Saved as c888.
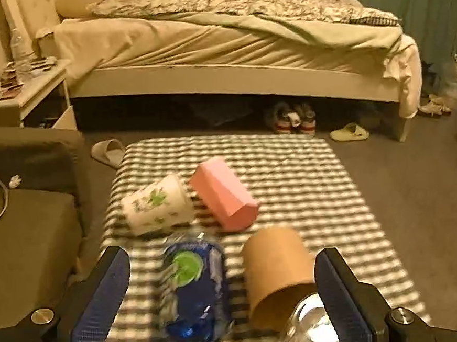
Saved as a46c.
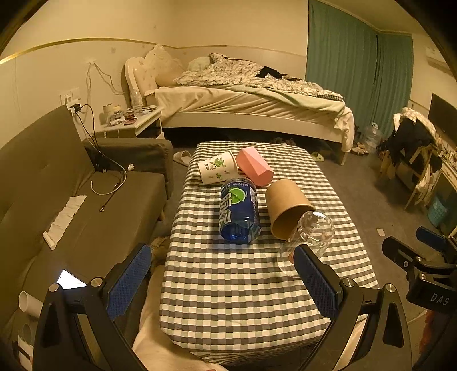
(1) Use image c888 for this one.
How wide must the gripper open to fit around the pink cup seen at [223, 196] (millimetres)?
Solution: 57 millimetres.
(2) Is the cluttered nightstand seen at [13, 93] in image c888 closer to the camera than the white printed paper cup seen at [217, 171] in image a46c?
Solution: No.
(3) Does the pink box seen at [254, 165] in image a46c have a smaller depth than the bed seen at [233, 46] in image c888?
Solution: Yes.
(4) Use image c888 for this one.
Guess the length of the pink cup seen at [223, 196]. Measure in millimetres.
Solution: 108 millimetres.
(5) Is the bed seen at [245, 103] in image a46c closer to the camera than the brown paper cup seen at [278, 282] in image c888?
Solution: No.
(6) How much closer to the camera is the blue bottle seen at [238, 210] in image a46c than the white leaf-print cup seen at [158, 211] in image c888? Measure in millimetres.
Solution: 116 millimetres.
